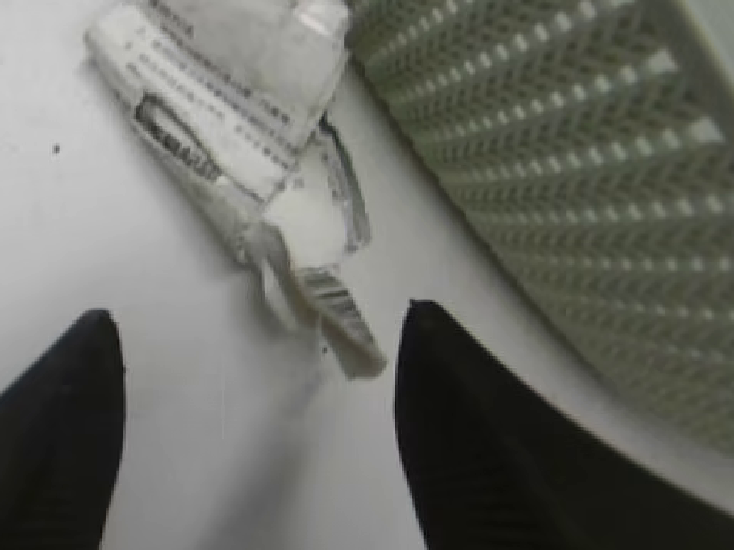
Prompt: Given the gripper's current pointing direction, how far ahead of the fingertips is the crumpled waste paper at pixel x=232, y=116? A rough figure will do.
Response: Approximately 4 centimeters

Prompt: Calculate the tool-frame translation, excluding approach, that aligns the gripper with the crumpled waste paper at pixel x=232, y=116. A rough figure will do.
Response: 1 centimeter to the left / 3 centimeters up

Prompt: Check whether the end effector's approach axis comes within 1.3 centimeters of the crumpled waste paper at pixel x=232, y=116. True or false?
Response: False

